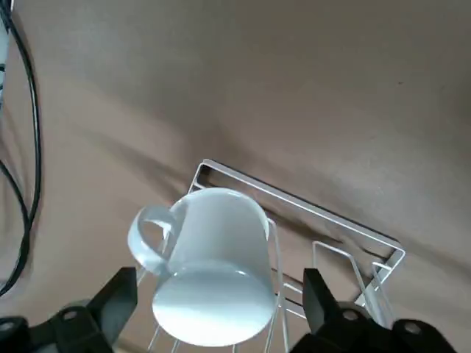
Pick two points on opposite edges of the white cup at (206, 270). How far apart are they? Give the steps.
True span ~ 6.8 cm
Opposite edges: (156, 289), (267, 248)
Span in the image = sqrt((267 - 156)**2 + (289 - 248)**2) = 118 px
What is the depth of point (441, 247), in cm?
29.2
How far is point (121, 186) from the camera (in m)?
0.325
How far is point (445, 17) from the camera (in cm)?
22.2
